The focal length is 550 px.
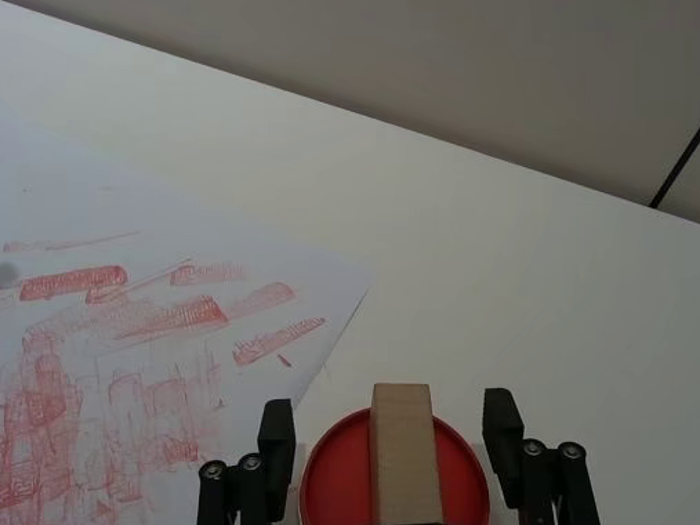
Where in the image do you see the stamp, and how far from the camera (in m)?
[399, 451], 0.157 m

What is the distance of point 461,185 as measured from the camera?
1.000 ft

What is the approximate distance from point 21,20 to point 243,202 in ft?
0.81

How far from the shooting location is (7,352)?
0.23 metres

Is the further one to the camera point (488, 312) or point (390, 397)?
point (488, 312)

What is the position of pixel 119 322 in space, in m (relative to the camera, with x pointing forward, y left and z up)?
(0.239, 0.100, -0.026)

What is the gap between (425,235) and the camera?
0.28 metres

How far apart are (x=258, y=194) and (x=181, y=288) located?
7.0 centimetres

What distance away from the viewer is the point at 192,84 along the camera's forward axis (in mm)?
356

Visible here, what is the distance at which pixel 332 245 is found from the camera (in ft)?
0.89

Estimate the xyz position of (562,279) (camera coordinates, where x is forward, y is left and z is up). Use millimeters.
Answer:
(264, -105, -9)

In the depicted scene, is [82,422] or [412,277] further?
[412,277]

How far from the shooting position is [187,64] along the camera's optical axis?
1.220 ft

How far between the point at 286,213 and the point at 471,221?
3.84 inches

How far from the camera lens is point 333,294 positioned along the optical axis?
0.25 metres

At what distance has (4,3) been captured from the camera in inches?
16.00

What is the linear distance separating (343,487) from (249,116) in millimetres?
239

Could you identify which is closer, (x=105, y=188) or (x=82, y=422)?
(x=82, y=422)
